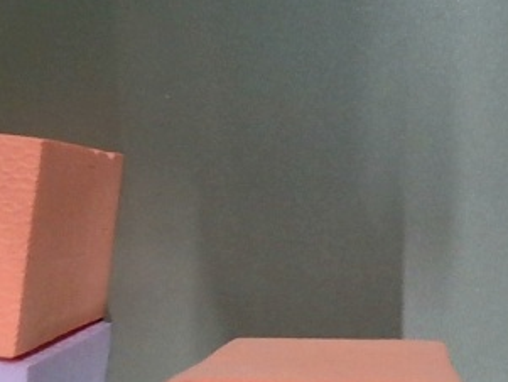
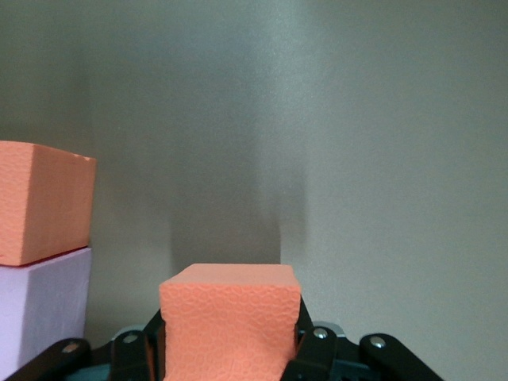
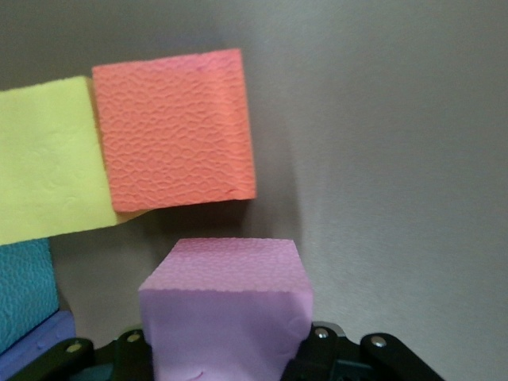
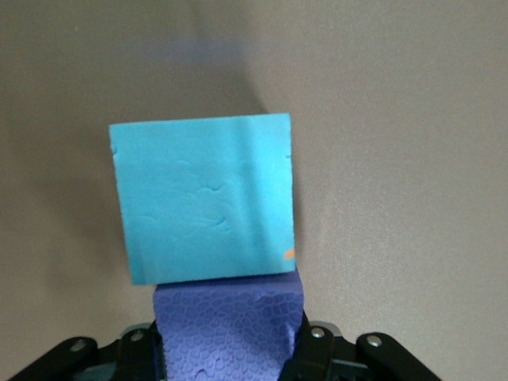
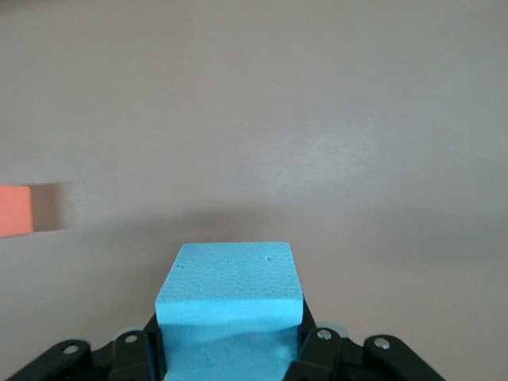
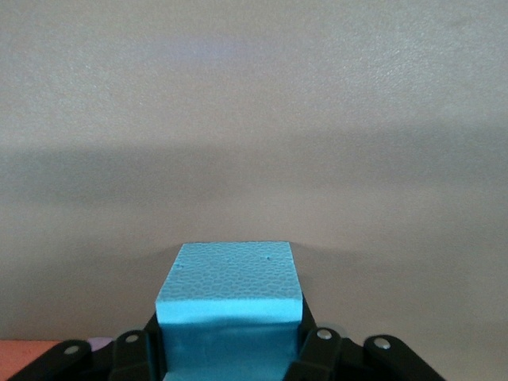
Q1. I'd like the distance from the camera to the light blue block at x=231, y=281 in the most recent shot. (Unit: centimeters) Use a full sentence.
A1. The light blue block at x=231, y=281 in the most recent shot is at a depth of 13.1 cm.

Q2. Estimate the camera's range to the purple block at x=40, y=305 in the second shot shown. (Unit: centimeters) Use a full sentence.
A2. The estimated depth of the purple block at x=40, y=305 in the second shot shown from the camera is 15.7 cm.

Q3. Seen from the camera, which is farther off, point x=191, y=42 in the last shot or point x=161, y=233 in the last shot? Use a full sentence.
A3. Of point x=191, y=42 in the last shot and point x=161, y=233 in the last shot, the more remote from the camera is point x=161, y=233 in the last shot.

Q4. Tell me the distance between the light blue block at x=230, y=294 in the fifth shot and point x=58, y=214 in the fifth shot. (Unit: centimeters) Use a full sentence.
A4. Measured in 3D, the distance from the light blue block at x=230, y=294 in the fifth shot to point x=58, y=214 in the fifth shot is 36.2 cm.

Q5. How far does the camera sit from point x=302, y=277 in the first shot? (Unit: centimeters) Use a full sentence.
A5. The camera is separated from point x=302, y=277 in the first shot by 23.5 cm.

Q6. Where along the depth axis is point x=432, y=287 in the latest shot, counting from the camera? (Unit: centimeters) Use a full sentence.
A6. The z-distance from the camera to point x=432, y=287 in the latest shot is 18.2 cm.

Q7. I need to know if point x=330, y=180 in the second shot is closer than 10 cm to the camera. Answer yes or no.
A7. No

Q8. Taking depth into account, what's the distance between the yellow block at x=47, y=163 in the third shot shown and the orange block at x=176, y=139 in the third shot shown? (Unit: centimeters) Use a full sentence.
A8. Going straight from the yellow block at x=47, y=163 in the third shot shown to the orange block at x=176, y=139 in the third shot shown covers 5.8 cm.

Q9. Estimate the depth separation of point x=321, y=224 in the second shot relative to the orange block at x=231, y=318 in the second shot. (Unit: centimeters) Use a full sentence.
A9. Along the viewing axis, point x=321, y=224 in the second shot lies beyond the orange block at x=231, y=318 in the second shot by 8.0 cm.

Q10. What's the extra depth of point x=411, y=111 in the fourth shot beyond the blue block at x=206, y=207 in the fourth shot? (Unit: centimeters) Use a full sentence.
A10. The front-to-back separation from the blue block at x=206, y=207 in the fourth shot back to point x=411, y=111 in the fourth shot is 5.1 cm.

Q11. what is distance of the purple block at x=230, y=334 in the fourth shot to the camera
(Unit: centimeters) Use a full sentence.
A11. The purple block at x=230, y=334 in the fourth shot sits 11.7 cm from the camera.

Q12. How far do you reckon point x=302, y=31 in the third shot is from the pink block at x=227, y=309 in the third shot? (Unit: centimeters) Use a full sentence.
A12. The distance separating point x=302, y=31 in the third shot and the pink block at x=227, y=309 in the third shot is roughly 16.0 cm.

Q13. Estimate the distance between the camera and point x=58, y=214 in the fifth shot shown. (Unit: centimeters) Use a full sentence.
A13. The depth of point x=58, y=214 in the fifth shot shown is 38.9 cm.

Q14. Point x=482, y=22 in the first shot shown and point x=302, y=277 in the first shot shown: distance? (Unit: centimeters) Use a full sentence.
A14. As the crow flies, point x=482, y=22 in the first shot shown to point x=302, y=277 in the first shot shown is 11.3 cm.

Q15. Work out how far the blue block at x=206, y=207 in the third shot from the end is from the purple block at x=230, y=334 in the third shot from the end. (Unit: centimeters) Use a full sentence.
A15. As the crow flies, the blue block at x=206, y=207 in the third shot from the end to the purple block at x=230, y=334 in the third shot from the end is 5.1 cm.

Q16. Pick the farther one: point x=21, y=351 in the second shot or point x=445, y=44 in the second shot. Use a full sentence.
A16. Ranking point x=21, y=351 in the second shot and point x=445, y=44 in the second shot by depth, the farther comes out as point x=445, y=44 in the second shot.

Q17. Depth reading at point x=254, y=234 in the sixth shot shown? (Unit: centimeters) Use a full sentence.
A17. From where the picture was taken, point x=254, y=234 in the sixth shot shown is about 17.2 cm away.

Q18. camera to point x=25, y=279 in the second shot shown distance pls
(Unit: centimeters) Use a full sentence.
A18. In camera coordinates, point x=25, y=279 in the second shot shown has a depth of 14.6 cm.

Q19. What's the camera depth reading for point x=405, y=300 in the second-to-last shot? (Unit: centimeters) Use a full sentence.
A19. Seen from the camera, point x=405, y=300 in the second-to-last shot lies at a depth of 37.6 cm.

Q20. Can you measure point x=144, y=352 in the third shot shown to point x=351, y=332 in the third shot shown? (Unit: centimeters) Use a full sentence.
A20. The distance separating point x=144, y=352 in the third shot shown and point x=351, y=332 in the third shot shown is roughly 14.1 cm.

